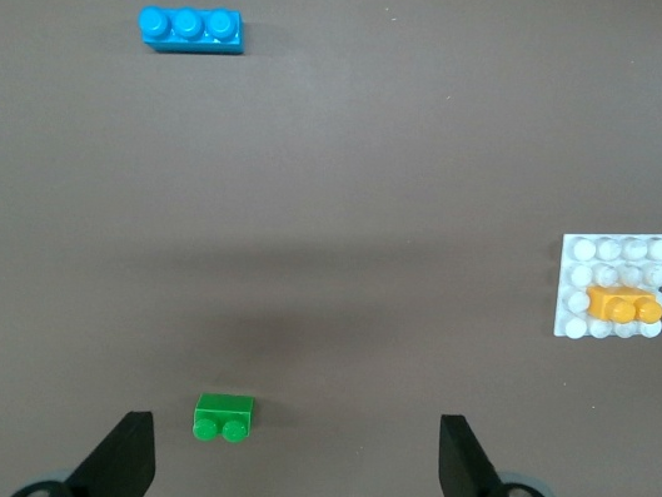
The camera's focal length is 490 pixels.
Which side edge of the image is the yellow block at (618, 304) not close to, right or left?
Left
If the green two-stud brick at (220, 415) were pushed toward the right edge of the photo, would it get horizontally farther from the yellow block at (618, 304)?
No
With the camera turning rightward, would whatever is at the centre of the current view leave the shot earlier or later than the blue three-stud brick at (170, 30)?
Later
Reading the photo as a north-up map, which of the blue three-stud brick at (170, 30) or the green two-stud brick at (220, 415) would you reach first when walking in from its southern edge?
The green two-stud brick
